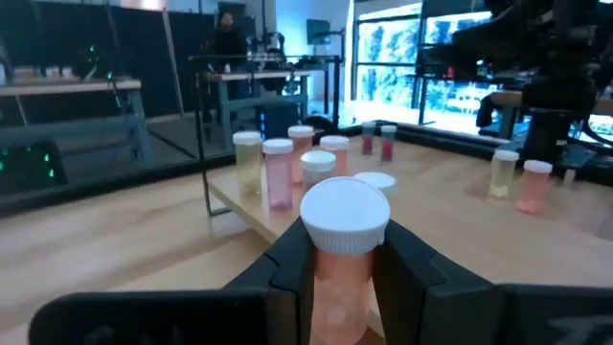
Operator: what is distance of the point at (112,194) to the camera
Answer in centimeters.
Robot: 43.0 centimeters
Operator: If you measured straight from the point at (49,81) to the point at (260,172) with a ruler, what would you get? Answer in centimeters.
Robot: 282.5 centimeters
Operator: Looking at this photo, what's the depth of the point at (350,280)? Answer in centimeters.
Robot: 9.1 centimeters
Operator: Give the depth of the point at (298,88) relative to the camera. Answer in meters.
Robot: 3.353 meters
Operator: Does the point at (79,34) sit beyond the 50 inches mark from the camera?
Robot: yes
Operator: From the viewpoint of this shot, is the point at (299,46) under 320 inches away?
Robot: yes
